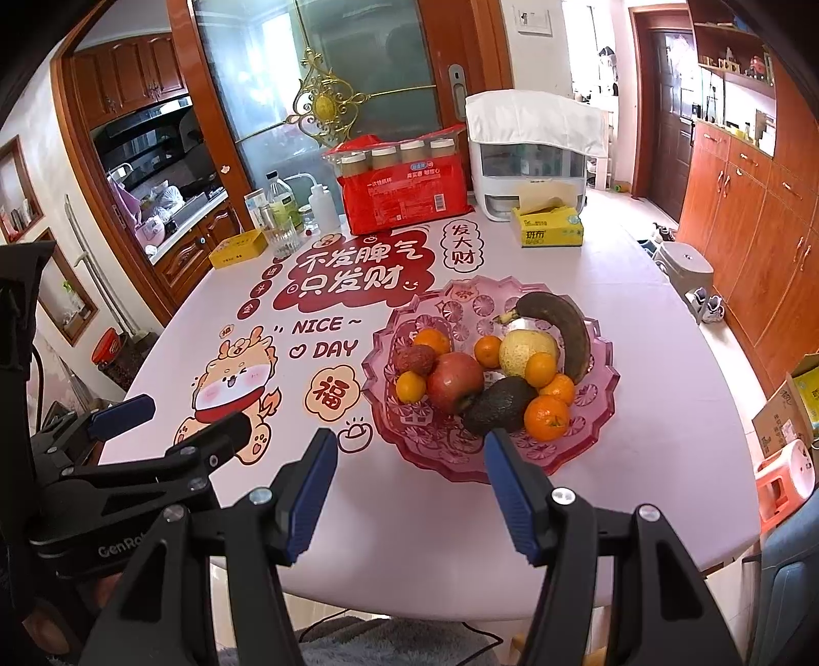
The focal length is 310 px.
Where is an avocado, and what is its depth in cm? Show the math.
Position in the image: (499, 405)
Endpoints: (468, 431), (534, 388)
Span in pixels = √((534 - 468)² + (431 - 388)²) = 79 px
True span ≈ 8.1 cm
Depth = focal length × true span / span in pixels = 310 × 8.1 / 79 = 31.8 cm
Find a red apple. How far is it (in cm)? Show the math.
Position in the image: (455, 381)
Endpoints: (430, 402), (474, 359)
Span in pixels = √((474 - 430)² + (402 - 359)²) = 62 px
True span ≈ 6.6 cm
Depth = focal length × true span / span in pixels = 310 × 6.6 / 62 = 33.0 cm
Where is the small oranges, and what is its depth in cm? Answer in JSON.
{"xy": [547, 417], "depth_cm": 26.2}
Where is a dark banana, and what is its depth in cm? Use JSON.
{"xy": [568, 333], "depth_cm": 31.9}
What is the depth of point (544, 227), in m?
0.525
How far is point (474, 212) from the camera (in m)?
0.702
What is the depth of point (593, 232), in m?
0.574
